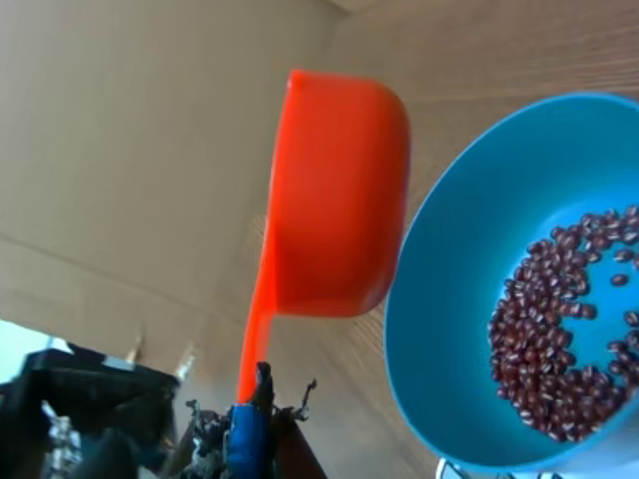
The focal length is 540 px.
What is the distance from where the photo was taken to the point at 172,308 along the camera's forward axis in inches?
40.81

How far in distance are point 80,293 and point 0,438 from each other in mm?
767

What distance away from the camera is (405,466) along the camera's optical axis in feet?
1.32

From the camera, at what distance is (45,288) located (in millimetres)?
951

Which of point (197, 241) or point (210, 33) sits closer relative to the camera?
point (210, 33)

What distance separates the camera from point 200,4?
88.5cm

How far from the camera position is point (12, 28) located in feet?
2.66

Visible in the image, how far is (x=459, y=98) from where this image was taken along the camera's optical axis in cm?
52.7

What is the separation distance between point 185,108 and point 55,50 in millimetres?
230

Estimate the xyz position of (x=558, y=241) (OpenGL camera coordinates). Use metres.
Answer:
(0.127, -0.001, -0.301)

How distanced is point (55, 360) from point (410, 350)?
0.21 metres

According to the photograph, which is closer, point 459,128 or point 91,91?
point 459,128

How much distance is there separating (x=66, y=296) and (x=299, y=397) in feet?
1.97

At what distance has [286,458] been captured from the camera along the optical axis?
0.07 metres

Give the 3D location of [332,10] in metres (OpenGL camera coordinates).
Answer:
(0.021, 0.402, -0.953)

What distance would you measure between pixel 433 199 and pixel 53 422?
26.4cm

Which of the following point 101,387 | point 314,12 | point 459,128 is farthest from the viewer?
point 314,12

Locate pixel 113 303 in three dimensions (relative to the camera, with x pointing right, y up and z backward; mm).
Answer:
(-399, -123, -998)

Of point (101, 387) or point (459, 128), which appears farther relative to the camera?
point (459, 128)

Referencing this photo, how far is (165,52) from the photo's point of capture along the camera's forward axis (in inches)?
35.11

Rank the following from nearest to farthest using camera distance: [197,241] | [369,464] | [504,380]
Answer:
[504,380] → [369,464] → [197,241]

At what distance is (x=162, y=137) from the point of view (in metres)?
0.93

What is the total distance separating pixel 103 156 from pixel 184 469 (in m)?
0.94
